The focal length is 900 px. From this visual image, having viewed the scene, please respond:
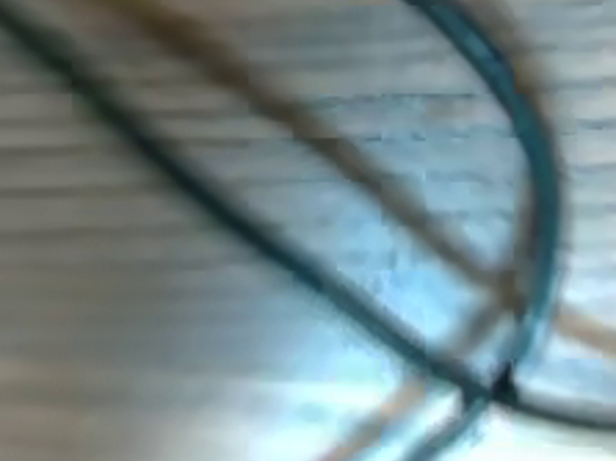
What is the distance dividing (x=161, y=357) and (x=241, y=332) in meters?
0.016

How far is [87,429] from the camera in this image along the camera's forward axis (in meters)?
0.179

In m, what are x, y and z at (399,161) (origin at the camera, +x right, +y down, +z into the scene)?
(0.015, -0.011, 0.140)

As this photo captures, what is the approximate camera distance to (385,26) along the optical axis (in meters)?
0.129

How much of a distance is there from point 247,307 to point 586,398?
0.065m

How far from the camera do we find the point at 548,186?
140mm

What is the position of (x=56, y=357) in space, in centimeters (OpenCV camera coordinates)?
(-4.5, 2.3, 16.9)

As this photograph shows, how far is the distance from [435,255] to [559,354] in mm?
32

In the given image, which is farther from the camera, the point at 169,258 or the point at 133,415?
the point at 133,415

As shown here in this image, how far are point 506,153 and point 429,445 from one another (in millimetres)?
66

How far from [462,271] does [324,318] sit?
0.026 meters

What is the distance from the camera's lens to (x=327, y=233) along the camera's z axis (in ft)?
0.489

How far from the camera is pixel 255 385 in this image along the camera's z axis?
0.169 meters

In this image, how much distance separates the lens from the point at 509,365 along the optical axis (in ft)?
0.528

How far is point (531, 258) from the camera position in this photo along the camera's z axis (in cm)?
14.8

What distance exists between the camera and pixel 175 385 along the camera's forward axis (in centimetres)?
17.0

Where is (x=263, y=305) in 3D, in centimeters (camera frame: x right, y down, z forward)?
(-0.7, 1.3, 15.8)

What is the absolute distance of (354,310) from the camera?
0.516 feet

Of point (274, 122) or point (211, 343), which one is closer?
point (274, 122)
